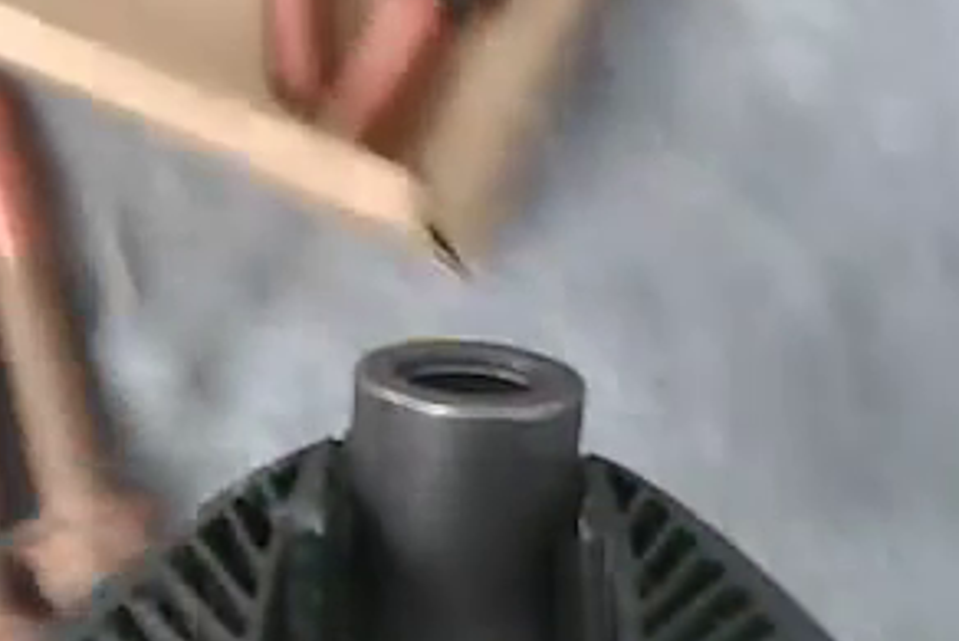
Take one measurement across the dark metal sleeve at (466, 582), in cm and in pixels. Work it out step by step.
Physical size ~ 1.6 cm
Edge pixels: (351, 578), (548, 585)
Size in pixels = sqrt((548 - 351)**2 + (585 - 578)**2) = 197 px
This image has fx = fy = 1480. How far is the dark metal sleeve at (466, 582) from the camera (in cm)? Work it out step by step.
Distance = focal length * physical size / size in pixels = 1480 * 1.6 / 197 = 12.0 cm
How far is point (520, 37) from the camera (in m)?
0.17
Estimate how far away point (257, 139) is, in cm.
16.8
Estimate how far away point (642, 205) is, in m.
0.20
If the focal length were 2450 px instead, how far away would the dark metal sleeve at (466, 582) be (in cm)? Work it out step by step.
Distance = focal length * physical size / size in pixels = 2450 * 1.6 / 197 = 19.9 cm
